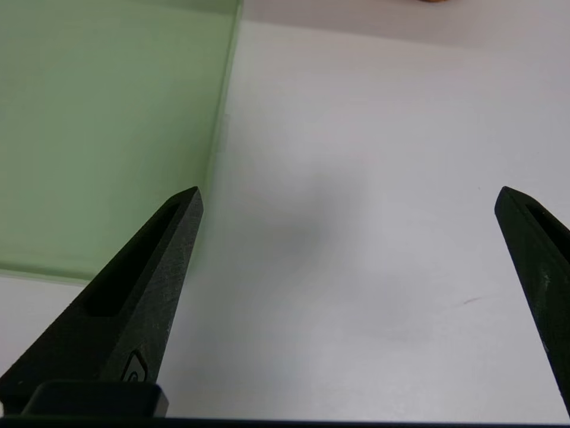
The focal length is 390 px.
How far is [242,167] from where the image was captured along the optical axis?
0.971 feet

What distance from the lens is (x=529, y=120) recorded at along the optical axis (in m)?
0.299

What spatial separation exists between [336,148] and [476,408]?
0.211m

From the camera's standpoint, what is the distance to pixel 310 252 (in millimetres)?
281

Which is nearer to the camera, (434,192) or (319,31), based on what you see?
(434,192)

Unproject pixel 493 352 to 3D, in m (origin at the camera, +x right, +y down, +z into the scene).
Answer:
(0.148, 0.098, 0.261)

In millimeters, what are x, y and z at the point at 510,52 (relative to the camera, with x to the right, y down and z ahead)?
(192, -137, 313)

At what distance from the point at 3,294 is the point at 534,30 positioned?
0.465 metres

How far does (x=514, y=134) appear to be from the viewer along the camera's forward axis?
0.973 ft

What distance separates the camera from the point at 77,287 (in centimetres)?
28.0

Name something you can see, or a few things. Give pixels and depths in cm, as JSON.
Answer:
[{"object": "bench", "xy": [405, 179], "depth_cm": 29.1}]

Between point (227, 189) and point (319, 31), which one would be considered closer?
point (227, 189)

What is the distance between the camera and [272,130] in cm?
30.2

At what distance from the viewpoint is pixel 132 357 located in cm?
7.4

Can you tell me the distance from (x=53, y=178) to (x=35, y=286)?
0.259ft

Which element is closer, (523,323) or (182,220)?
(182,220)

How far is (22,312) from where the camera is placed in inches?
10.92

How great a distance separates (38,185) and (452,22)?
356 millimetres
